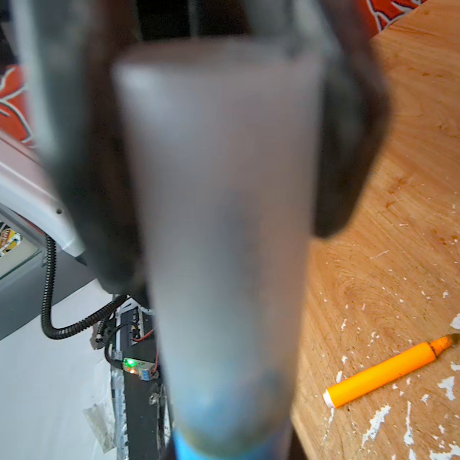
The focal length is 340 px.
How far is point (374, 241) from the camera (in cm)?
38.6
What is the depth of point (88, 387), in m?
0.44
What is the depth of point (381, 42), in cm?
63.0
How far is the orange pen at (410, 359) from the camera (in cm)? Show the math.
Actual span ≈ 12.6 cm
Opposite edges: (325, 401), (458, 336)
Span in pixels = sqrt((458 - 325)^2 + (401 - 336)^2) = 148 px
Distance from the camera = focal length * actual span / span in pixels = 340 * 12.6 / 148 = 28.9 cm
